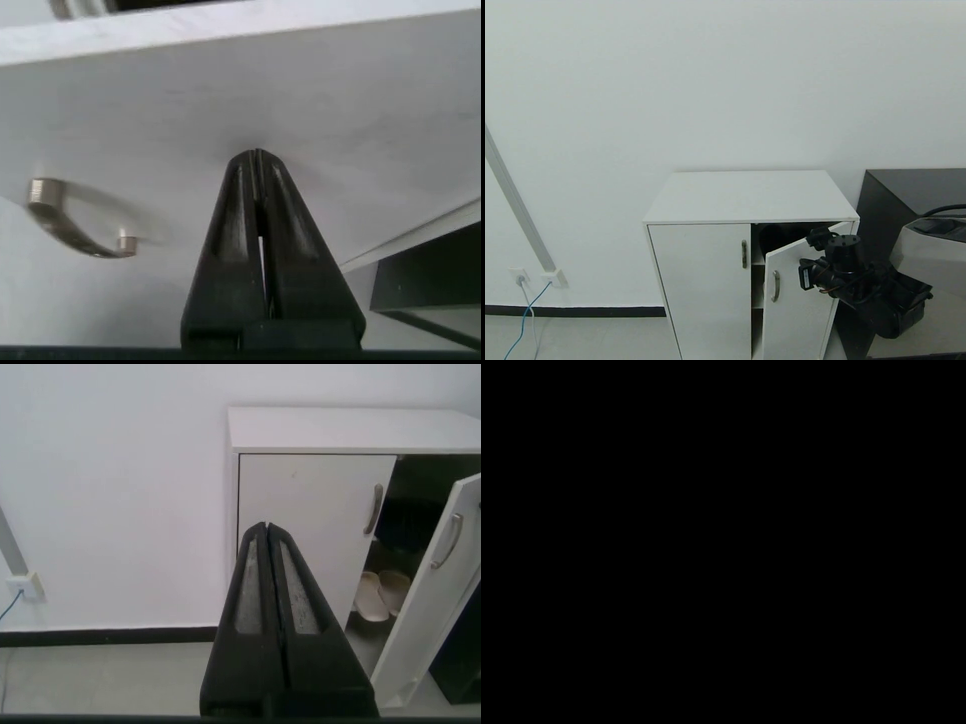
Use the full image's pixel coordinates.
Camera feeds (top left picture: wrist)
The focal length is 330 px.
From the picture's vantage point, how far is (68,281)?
2.867 feet

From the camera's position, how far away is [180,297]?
2.909 feet

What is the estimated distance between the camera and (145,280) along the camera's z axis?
89.2 centimetres

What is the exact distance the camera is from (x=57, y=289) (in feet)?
2.837

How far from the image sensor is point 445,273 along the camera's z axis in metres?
0.576

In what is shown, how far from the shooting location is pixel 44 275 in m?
0.875

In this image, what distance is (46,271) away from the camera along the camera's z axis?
2.883 feet

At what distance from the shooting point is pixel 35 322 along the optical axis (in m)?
0.833
